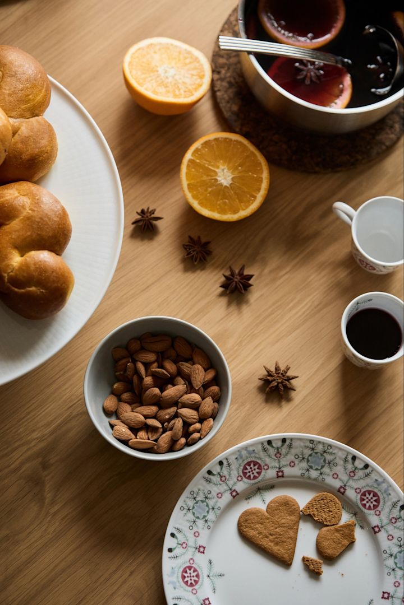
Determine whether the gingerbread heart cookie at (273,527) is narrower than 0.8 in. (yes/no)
no
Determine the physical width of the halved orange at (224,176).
roughly 7.4 cm
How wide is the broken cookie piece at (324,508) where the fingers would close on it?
roughly 3.0 cm
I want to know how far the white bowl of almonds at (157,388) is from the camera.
roughly 73.0 cm
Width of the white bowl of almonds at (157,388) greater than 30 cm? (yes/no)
no
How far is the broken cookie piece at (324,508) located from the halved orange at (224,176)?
roughly 29.1 cm
